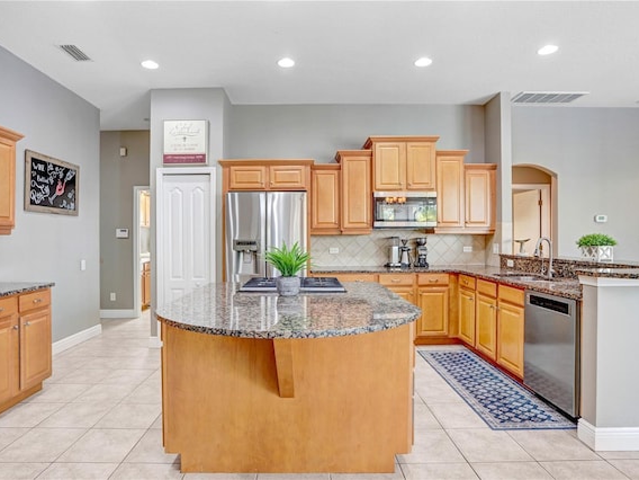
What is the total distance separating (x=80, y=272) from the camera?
180 inches

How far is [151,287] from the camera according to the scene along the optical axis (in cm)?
446

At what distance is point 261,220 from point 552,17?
3209 mm

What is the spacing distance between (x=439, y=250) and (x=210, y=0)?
379 cm

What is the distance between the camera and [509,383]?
10.6 ft

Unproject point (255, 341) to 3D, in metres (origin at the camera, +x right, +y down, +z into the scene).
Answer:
(-0.32, 0.52, 1.90)

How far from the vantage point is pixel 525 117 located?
502 centimetres

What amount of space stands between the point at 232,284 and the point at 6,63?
3.05 metres

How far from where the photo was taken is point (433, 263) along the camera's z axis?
4.96m

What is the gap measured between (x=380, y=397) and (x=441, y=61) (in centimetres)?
330

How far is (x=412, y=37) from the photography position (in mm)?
3273

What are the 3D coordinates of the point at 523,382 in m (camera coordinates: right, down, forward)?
(1.70, 1.18, 3.08)

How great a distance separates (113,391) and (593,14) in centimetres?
495

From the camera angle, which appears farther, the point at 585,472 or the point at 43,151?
the point at 43,151

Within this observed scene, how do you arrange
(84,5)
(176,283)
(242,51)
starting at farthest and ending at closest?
(176,283) → (242,51) → (84,5)

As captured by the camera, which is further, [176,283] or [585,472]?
[176,283]

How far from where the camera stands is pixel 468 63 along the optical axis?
3785mm

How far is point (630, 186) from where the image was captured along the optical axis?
16.8 feet

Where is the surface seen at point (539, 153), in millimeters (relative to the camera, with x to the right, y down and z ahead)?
(2992, -1171, 5046)

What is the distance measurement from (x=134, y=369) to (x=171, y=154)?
2354 millimetres

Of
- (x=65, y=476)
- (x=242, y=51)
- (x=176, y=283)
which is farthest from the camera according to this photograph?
(x=176, y=283)

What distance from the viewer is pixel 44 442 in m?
2.32

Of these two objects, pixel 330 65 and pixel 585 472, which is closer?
pixel 585 472
